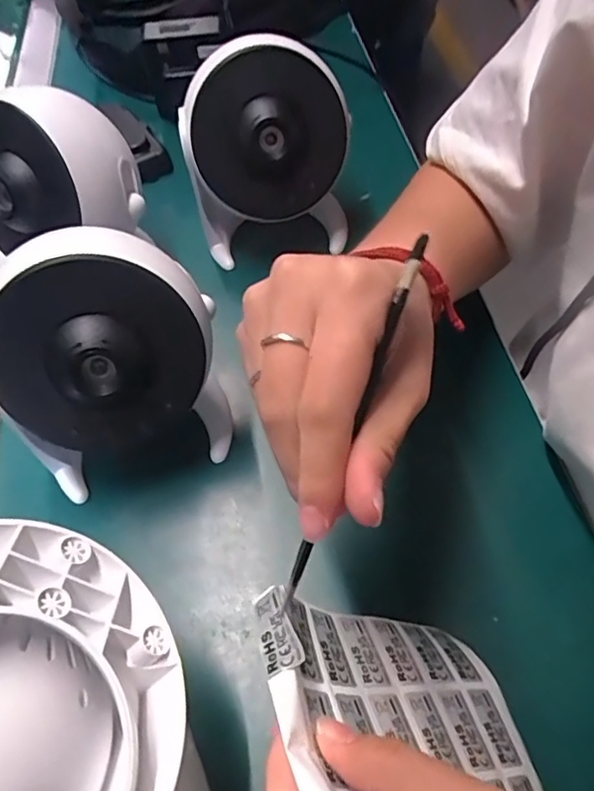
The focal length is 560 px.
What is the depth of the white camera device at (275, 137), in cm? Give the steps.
Opposite edges: (233, 39), (233, 269)
Physical span ≈ 16.8 cm
Span in the image = 269 − 39 = 230 px
Distance from the camera = focal length × physical span ÷ span in the image = 560 × 16.8 ÷ 230 = 40.9 cm
